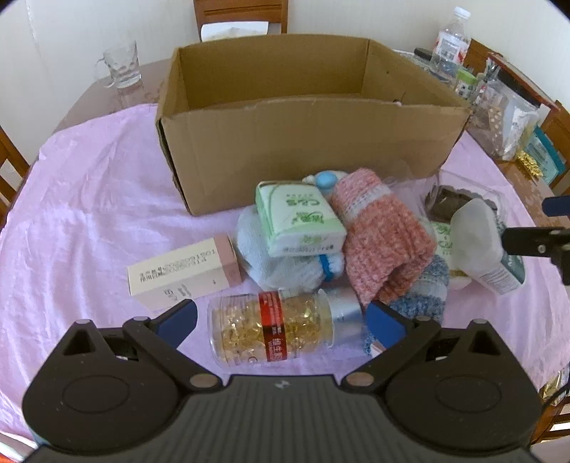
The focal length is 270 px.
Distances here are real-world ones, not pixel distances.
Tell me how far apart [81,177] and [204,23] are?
92.1 cm

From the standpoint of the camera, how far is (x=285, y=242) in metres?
0.151

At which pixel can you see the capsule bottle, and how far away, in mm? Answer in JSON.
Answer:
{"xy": [281, 329], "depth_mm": 143}

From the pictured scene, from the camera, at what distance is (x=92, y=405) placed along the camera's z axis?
0.040 m

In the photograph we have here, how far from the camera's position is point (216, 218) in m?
0.237

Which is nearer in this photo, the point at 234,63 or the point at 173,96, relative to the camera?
the point at 173,96

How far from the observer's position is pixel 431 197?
0.240 meters

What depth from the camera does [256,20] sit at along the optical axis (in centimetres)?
80.9

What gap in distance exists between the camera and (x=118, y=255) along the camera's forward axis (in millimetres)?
213

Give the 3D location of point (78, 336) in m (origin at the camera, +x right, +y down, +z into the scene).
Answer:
(-0.073, 0.035, 0.070)

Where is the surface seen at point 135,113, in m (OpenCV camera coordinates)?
(-0.239, -0.206, 0.349)

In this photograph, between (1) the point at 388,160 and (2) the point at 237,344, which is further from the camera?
(1) the point at 388,160

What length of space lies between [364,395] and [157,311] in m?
0.181

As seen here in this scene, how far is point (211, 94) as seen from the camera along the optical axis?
1.094ft

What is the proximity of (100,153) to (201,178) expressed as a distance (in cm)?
22.2

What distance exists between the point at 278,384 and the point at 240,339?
0.287 ft

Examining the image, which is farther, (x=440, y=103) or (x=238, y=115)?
(x=440, y=103)

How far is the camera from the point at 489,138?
0.326 m
